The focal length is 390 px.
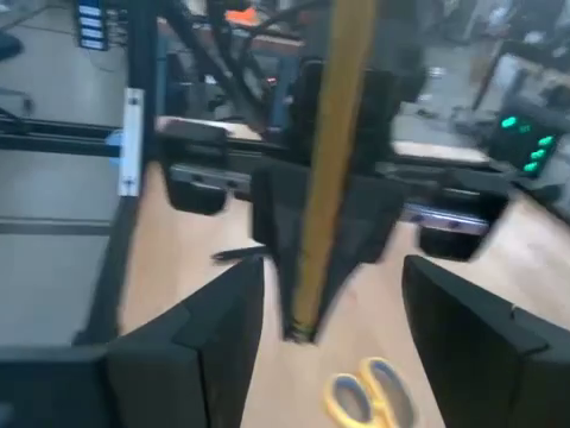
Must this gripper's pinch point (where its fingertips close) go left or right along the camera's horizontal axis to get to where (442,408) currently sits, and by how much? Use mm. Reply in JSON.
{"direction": "right", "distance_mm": 20}

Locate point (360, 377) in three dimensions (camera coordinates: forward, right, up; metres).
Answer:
(0.342, 0.067, -0.146)

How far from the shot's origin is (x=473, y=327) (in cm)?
7.0

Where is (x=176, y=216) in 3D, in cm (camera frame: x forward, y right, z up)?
(50.0, -13.9, -0.4)

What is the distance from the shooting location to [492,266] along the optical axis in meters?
0.530

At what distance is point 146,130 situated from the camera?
56.4 centimetres

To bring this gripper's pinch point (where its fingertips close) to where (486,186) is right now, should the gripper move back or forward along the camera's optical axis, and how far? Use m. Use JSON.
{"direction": "forward", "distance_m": 0.088}

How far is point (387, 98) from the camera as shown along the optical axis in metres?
0.189

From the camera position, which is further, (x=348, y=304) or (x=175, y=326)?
(x=348, y=304)

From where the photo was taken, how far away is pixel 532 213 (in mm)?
704

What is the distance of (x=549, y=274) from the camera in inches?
21.32

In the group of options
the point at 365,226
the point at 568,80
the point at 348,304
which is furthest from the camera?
the point at 568,80

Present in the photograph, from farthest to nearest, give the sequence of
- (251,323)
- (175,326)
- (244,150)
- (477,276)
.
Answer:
(477,276)
(244,150)
(251,323)
(175,326)

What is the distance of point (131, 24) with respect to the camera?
1.635 feet

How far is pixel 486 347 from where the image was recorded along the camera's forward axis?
0.066 metres

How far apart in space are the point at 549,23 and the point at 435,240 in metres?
4.466

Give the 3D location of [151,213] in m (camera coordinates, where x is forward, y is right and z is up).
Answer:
(0.496, -0.170, 0.001)

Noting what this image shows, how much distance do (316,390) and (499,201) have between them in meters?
0.219

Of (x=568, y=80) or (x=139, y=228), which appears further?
(x=568, y=80)

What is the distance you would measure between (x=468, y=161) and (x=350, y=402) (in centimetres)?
65.4

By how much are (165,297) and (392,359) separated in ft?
0.751

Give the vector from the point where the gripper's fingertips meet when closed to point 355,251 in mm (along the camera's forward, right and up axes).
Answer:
(64, 18, 2)

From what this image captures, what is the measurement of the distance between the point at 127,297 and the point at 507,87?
439.6cm

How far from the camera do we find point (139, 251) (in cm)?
43.5

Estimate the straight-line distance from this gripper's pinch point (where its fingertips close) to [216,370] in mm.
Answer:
49

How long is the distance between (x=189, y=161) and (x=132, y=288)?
22.2cm

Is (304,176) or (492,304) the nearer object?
(492,304)
